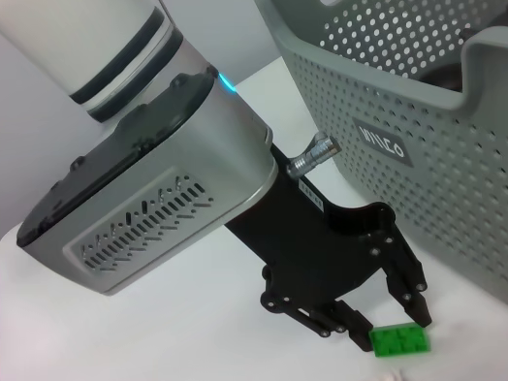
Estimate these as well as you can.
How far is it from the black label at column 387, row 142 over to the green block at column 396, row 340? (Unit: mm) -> around 118 millimeters
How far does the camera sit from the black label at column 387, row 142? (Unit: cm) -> around 34.7 centimeters
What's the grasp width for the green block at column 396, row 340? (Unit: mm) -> around 17 millimeters
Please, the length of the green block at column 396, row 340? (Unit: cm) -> around 3.1 centimeters
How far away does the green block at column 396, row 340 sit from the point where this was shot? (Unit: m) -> around 0.352 meters
